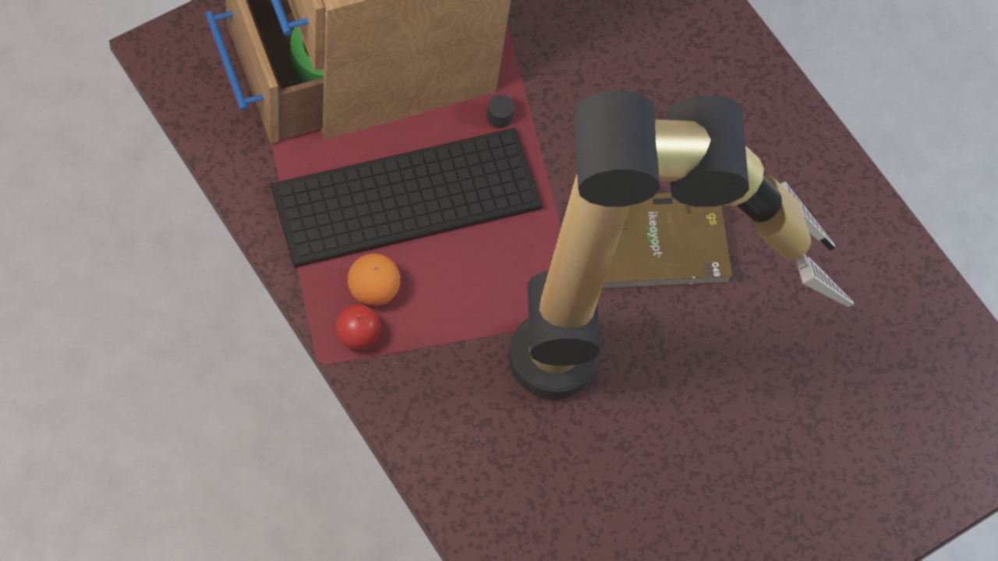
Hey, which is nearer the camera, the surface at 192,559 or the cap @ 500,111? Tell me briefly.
Going with the cap @ 500,111.
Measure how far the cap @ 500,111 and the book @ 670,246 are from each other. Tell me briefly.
Roughly 1.0 feet.
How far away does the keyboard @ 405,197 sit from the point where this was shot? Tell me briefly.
Its depth is about 10.0 feet.
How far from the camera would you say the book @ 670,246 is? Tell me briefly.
It's about 10.0 feet away.
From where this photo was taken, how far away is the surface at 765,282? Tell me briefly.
Its depth is about 10.1 feet.
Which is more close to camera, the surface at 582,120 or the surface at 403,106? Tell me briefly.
Should be the surface at 582,120.
